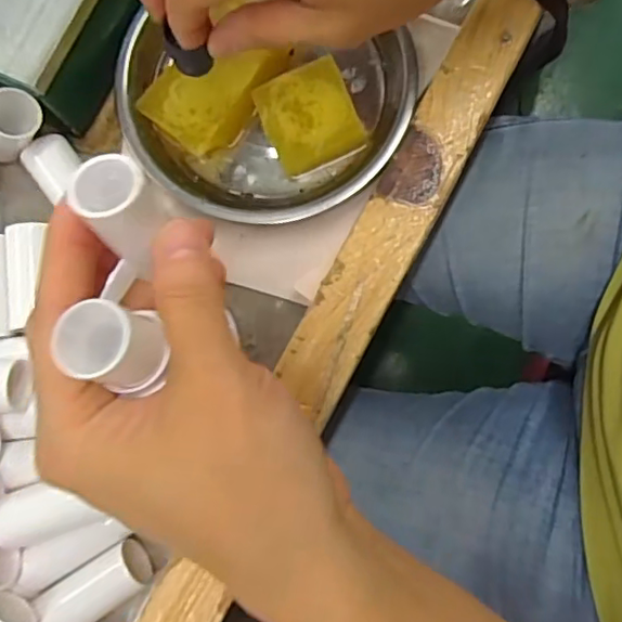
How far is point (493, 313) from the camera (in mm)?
433

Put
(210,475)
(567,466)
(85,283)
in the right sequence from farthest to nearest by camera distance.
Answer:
(567,466) > (85,283) > (210,475)

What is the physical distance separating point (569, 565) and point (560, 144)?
0.813 ft

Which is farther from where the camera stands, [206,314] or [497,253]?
[497,253]

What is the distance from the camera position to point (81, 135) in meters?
0.305

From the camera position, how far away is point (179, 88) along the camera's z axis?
28.6 cm

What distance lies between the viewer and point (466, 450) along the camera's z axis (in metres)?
0.414

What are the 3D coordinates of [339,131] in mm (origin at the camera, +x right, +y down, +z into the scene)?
(13, -80, 278)

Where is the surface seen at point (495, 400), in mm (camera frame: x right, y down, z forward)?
(131, 62, 443)

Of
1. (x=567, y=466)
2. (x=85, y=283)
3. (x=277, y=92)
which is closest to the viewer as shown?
(x=85, y=283)

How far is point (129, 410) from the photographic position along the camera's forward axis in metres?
0.189

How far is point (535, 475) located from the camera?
1.265ft

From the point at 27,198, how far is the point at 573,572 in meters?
0.346

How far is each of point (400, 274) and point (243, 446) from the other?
112 mm

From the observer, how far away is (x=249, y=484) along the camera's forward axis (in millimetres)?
176

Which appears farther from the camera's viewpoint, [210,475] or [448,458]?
[448,458]

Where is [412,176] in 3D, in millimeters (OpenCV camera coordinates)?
(44, -58, 264)

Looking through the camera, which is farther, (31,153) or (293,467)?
(31,153)

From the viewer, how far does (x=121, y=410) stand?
0.189 m

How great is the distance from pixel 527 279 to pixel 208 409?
0.274 meters

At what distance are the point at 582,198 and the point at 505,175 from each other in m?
0.048

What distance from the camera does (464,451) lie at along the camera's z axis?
16.26 inches
